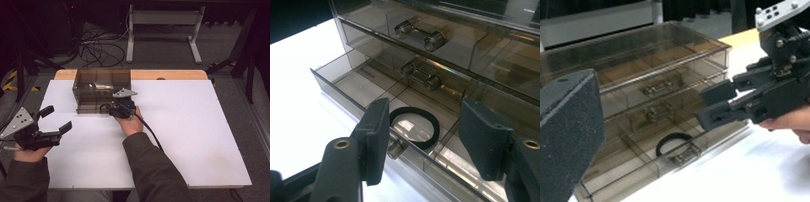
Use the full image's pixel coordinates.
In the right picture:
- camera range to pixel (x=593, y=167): 34.6cm.
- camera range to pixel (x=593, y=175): 33.6cm.
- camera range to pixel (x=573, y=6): 189.0cm.
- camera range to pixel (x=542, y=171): 7.1cm.
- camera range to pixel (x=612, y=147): 34.5cm.
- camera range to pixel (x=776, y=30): 25.5cm.
